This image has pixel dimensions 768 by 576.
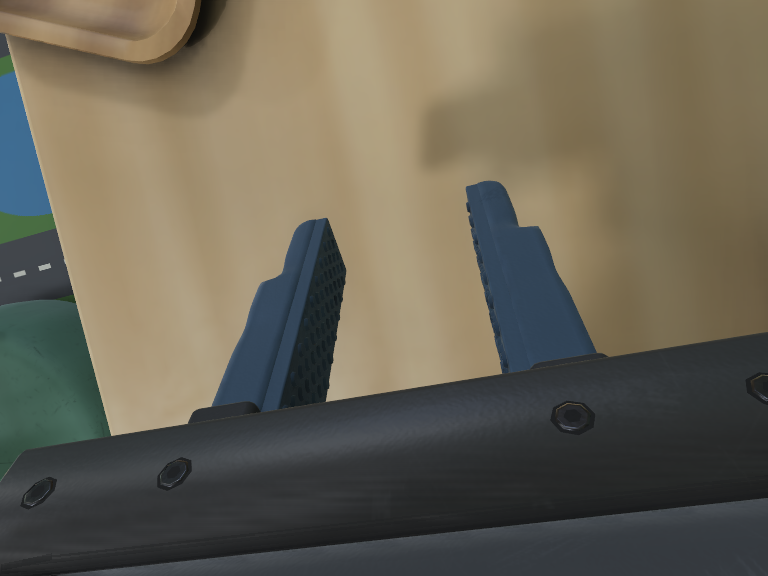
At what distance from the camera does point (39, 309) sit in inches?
38.91

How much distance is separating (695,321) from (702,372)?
0.166 metres

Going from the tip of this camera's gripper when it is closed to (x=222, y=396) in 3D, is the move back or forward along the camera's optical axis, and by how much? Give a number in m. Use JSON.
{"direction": "back", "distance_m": 0.056}

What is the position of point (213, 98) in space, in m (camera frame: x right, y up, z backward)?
(-0.071, 0.079, -0.212)

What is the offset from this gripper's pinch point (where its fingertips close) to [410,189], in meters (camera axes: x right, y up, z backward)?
(0.005, 0.023, -0.055)

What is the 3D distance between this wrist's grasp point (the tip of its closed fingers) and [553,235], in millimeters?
80

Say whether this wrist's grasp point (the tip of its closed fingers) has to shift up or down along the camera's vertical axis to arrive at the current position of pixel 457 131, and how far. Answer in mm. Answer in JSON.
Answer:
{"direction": "up", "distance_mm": 45}

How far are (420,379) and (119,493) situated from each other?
0.529ft

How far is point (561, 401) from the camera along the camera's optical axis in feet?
0.196

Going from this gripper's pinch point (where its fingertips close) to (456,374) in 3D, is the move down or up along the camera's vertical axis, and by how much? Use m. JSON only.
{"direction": "down", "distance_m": 0.054}

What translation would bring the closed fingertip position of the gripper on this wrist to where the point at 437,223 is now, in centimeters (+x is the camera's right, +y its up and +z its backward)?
(1.6, 0.9, -5.6)

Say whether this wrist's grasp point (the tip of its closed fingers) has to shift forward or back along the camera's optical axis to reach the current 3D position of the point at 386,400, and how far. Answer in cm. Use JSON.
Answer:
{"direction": "back", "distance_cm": 8.5}

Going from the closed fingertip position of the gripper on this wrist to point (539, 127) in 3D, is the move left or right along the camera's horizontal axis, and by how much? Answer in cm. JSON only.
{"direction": "right", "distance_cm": 5.5}

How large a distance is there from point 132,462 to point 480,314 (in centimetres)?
16.0

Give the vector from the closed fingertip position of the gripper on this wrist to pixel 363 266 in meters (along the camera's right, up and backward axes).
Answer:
(-0.014, -0.008, -0.063)

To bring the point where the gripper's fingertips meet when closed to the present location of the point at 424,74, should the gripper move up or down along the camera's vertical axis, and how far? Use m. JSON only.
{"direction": "up", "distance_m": 0.067}

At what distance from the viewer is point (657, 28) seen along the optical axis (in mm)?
185

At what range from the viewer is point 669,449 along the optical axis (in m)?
0.052

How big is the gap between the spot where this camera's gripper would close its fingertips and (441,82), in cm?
8.0

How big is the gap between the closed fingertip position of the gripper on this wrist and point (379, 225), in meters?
0.060
